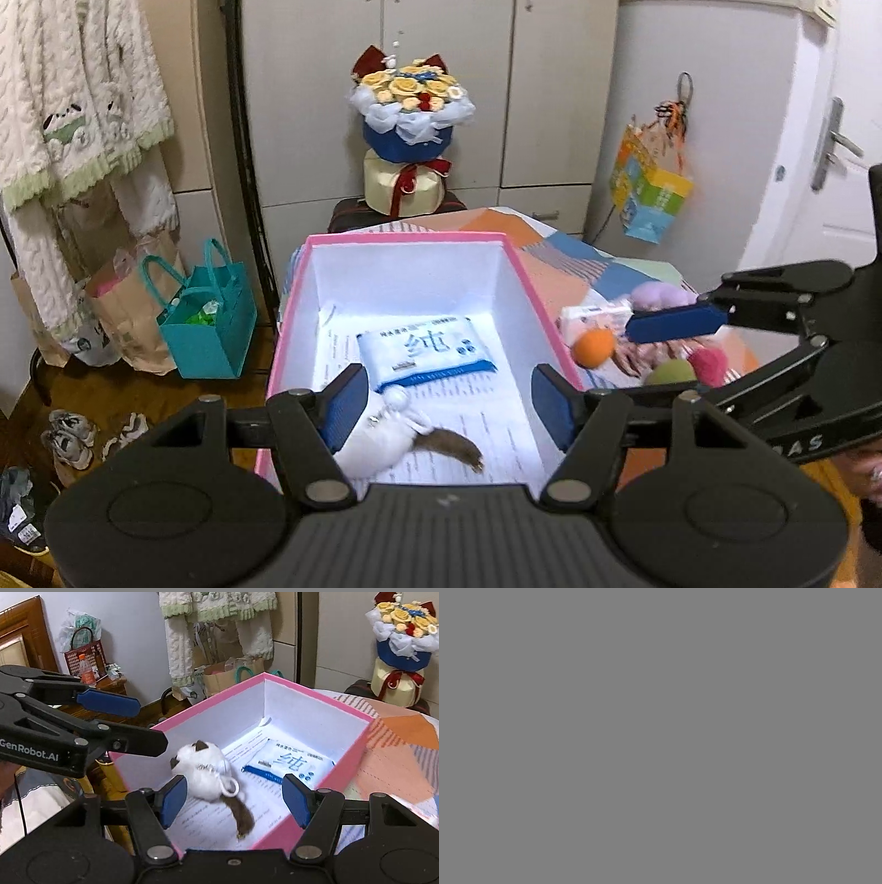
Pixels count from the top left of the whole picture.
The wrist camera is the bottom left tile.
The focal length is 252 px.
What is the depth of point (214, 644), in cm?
158.6
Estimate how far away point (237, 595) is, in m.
1.03
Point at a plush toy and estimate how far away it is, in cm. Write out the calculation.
Pixel: (204, 775)
Edges: (184, 746), (250, 831)
Span in the image = √((250 − 184)² + (831 − 746)²) = 108 px
Actual span ≈ 14.6 cm
Distance from the camera = focal length × actual span / span in the image = 252 × 14.6 / 108 = 34.1 cm
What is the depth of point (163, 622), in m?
1.54
